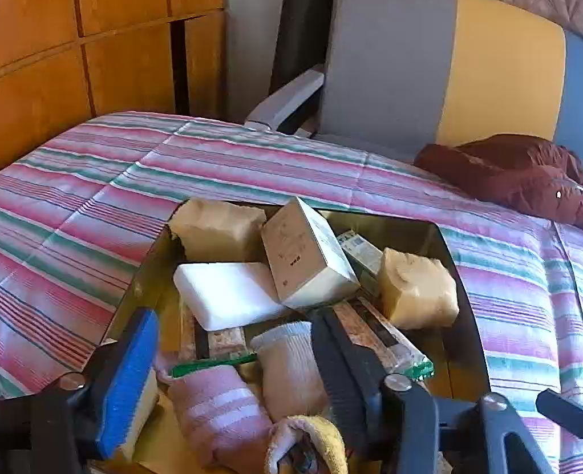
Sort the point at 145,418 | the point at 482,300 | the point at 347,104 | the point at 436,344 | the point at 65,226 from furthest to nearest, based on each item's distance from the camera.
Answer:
the point at 347,104, the point at 65,226, the point at 482,300, the point at 436,344, the point at 145,418

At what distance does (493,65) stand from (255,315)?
3.215 ft

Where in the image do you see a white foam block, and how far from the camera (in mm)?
(230,295), 258 mm

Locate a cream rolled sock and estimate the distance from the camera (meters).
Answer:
[293,369], 0.223 meters

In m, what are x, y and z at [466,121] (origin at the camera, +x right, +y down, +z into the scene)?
(0.521, -0.323, 0.895)

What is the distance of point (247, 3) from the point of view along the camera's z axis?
1.166m

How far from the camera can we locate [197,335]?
24.6 cm

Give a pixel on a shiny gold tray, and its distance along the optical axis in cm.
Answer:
(464, 335), 25.5 cm

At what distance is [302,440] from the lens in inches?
6.77

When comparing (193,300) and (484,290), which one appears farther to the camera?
(484,290)

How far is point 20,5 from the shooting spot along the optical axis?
17.29 inches

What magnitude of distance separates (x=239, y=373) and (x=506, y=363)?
0.817 feet

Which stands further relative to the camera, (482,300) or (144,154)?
(144,154)

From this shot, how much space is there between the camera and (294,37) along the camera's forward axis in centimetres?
101.4

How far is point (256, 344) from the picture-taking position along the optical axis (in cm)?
24.8

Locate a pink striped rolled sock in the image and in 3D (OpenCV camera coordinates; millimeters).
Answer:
[219, 415], at (-40, 110, 192)

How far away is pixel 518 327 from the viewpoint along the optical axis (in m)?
0.307

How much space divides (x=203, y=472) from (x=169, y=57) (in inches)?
44.60

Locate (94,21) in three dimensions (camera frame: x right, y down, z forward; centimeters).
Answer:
(-47.0, -54.0, 65.1)

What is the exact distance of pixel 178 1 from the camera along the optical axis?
915 millimetres

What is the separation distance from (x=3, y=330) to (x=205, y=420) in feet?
0.749

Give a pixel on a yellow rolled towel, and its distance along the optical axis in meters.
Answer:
(307, 466), 0.158 meters

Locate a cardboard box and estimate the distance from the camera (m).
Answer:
(307, 261), 0.277 m
